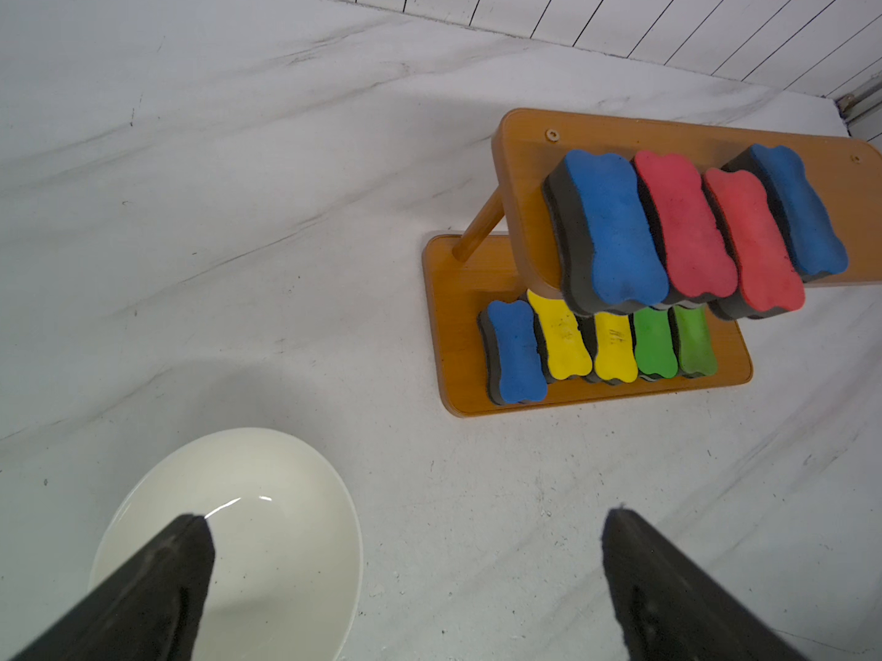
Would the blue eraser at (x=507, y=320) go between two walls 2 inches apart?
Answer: Yes
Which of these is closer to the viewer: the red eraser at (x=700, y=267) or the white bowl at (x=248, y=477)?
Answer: That would be the red eraser.
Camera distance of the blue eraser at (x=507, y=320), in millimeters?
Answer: Looks like 303 millimeters.
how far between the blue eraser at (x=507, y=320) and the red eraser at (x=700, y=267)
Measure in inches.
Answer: That's roughly 5.3 inches.
